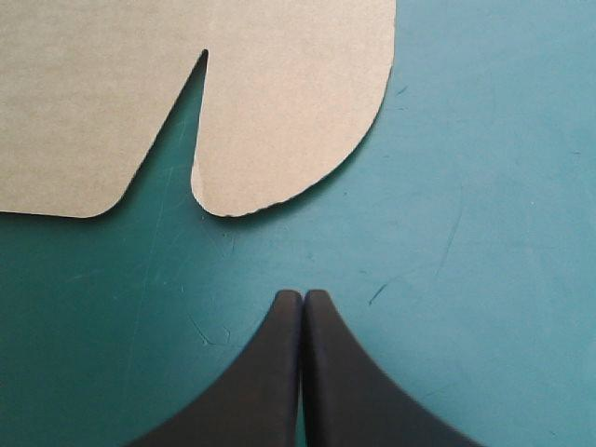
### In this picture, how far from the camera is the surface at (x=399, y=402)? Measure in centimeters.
7.1 centimeters

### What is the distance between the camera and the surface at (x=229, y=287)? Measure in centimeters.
21.3 centimeters

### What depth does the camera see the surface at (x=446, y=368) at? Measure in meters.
0.196 meters

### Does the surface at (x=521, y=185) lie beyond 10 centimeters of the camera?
yes

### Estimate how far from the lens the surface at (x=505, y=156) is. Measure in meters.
0.222 meters

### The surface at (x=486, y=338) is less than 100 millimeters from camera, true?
no

